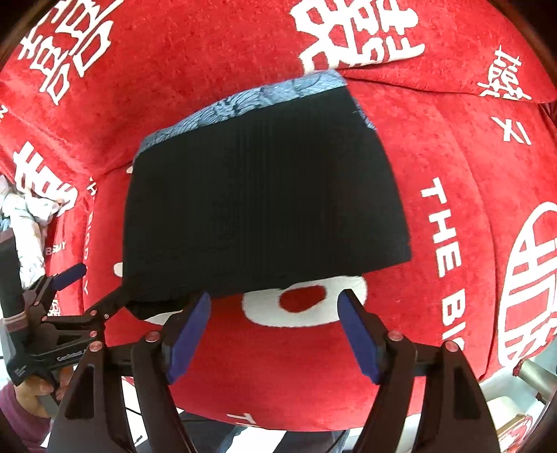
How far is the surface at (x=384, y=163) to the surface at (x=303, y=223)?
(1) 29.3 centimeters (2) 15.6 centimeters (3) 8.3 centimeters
(3) 8.3 centimeters
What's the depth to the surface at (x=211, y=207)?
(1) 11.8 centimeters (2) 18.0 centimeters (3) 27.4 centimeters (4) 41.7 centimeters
(2) 18.0 centimeters
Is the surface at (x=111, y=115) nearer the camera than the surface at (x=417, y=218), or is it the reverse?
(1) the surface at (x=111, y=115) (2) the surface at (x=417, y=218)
(2) the surface at (x=417, y=218)
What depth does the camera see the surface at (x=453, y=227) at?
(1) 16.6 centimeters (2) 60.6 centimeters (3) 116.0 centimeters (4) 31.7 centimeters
(1) 16.6 centimeters
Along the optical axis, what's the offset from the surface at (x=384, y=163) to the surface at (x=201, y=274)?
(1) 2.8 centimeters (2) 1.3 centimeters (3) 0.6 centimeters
(1) 2.8 centimeters
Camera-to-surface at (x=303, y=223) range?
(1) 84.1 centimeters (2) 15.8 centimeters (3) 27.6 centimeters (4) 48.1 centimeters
(2) 15.8 centimeters
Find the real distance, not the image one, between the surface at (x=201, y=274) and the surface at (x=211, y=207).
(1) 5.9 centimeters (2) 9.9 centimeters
(1) 5.9 centimeters
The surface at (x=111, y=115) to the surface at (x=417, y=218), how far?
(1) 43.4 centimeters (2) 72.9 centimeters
(1) 43.4 centimeters
